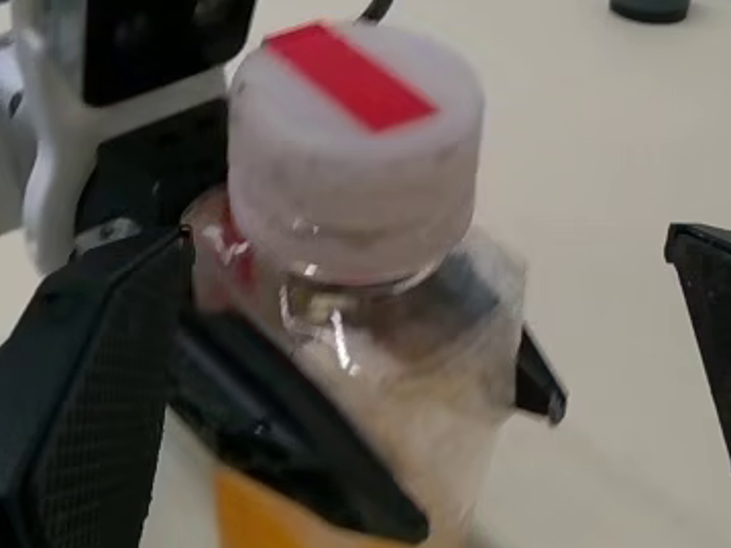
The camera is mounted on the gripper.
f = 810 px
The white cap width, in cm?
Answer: 3.6 centimetres
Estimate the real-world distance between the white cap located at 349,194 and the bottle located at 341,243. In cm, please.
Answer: 0.9 centimetres
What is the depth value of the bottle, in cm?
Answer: 11.3 centimetres
